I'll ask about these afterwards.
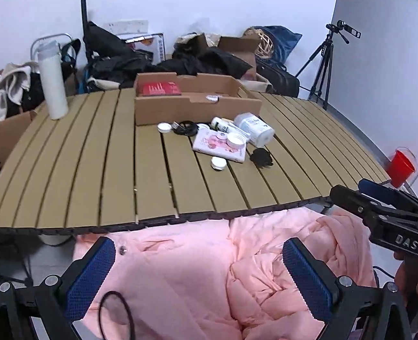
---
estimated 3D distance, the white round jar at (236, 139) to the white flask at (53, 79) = 46.3 centimetres
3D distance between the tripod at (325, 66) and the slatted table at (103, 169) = 137.9 centimetres
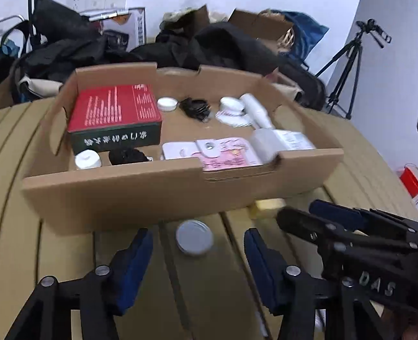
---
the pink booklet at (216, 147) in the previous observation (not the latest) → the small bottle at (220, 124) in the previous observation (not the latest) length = 7.1 centimetres
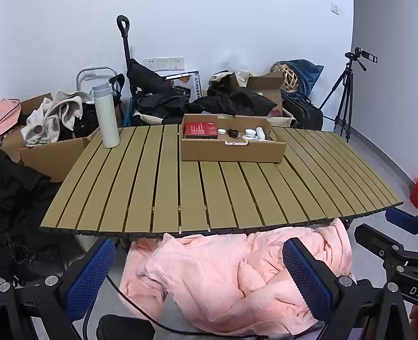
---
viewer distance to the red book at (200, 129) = 63.7 centimetres
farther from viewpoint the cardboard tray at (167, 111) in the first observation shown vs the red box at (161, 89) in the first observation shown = the red box
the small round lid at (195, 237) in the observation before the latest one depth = 15.6 centimetres
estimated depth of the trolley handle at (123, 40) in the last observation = 67.6 centimetres
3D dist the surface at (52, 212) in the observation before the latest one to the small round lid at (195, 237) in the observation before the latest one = 11.3 centimetres
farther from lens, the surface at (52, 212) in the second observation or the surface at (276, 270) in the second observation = the surface at (52, 212) in the second observation
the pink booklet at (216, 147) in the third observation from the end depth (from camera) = 38.3 centimetres
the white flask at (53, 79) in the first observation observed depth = 33.2 centimetres
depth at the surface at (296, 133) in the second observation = 23.6 centimetres
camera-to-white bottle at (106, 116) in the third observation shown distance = 52.5 centimetres
